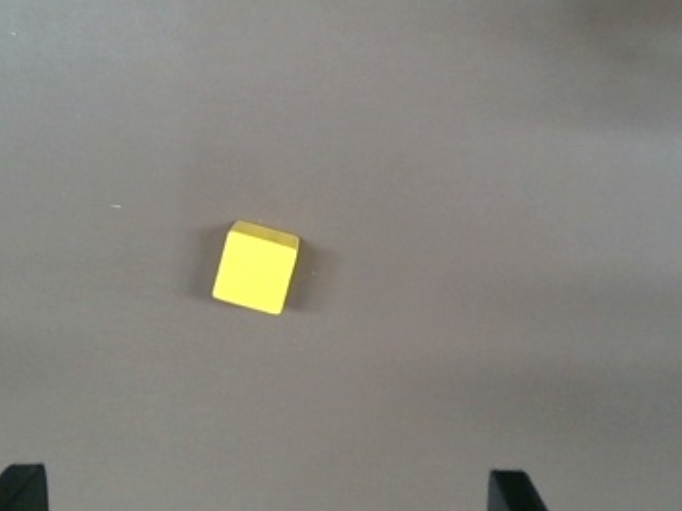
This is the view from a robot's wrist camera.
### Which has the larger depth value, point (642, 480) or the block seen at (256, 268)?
point (642, 480)

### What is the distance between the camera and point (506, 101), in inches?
21.4

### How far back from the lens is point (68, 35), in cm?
52.8

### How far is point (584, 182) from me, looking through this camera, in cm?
55.7

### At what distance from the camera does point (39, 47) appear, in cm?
52.9

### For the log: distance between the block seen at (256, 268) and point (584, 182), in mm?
250

